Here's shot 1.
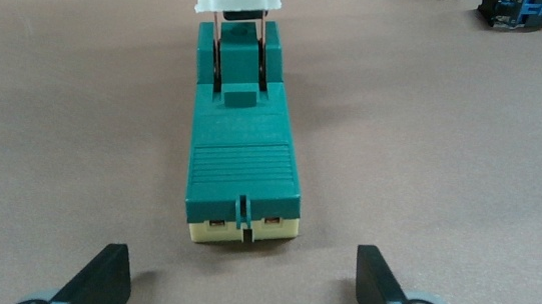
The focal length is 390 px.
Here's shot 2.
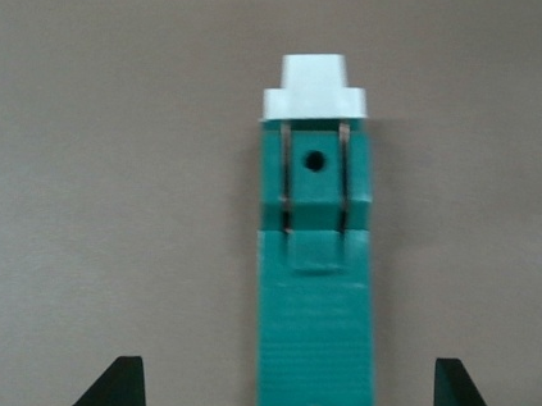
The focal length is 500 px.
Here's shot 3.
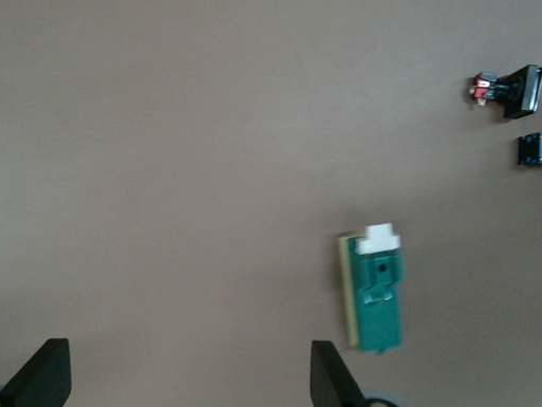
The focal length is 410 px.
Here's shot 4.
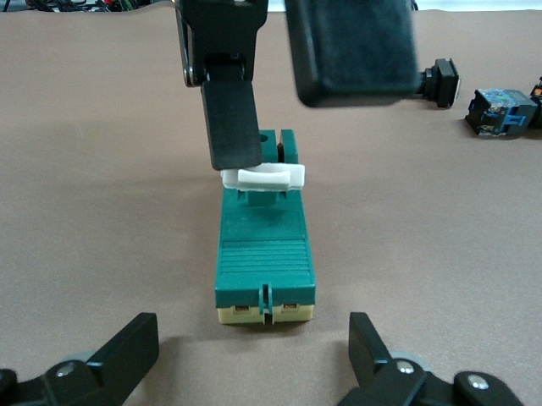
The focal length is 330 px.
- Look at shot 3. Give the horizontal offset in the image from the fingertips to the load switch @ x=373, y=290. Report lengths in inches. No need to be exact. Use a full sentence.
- Relative to the jaws, the side-to-side position of the load switch @ x=373, y=290 is 7in right.
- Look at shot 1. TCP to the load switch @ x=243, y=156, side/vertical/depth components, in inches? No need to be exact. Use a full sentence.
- To bring the fingertips to the load switch @ x=243, y=156, the gripper must move 0in right, 2in up and 0in back.
